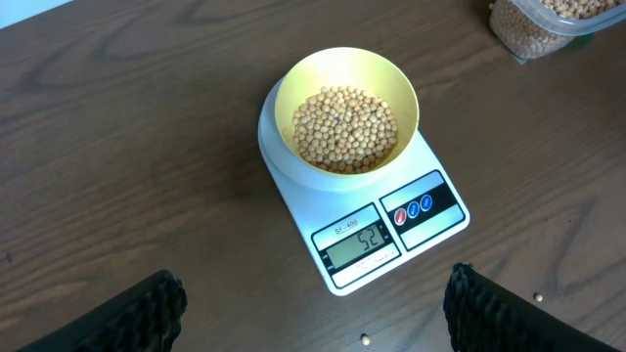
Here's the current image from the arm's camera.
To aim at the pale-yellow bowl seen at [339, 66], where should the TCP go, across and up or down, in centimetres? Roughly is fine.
Adjust 2 cm right and 3 cm up.

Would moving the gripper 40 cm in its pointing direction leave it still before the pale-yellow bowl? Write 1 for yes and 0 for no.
0

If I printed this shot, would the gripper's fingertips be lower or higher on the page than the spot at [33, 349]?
The gripper's fingertips are higher in the shot.

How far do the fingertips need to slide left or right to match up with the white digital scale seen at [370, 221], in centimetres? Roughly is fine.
Close to 5 cm right.

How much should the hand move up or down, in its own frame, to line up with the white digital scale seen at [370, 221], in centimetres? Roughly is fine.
Move 10 cm down.

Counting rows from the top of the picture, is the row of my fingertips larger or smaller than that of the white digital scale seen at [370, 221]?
The row number is larger for the fingertips.

